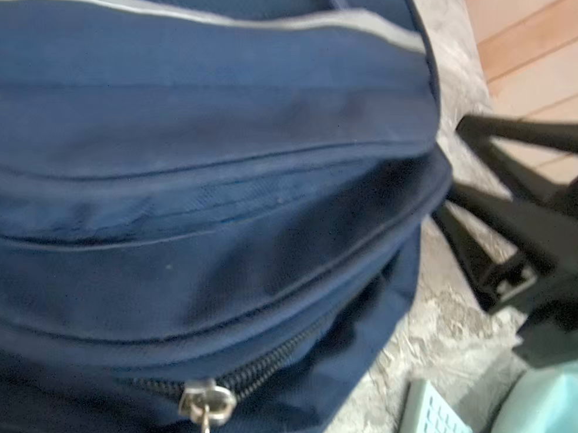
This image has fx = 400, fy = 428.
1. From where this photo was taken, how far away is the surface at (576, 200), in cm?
That's 24 cm.
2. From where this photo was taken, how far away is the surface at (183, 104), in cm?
That's 10 cm.
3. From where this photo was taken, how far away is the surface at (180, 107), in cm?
That's 10 cm.
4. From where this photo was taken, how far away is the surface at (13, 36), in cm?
That's 7 cm.
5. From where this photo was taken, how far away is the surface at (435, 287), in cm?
That's 42 cm.
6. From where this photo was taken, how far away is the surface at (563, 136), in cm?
That's 23 cm.
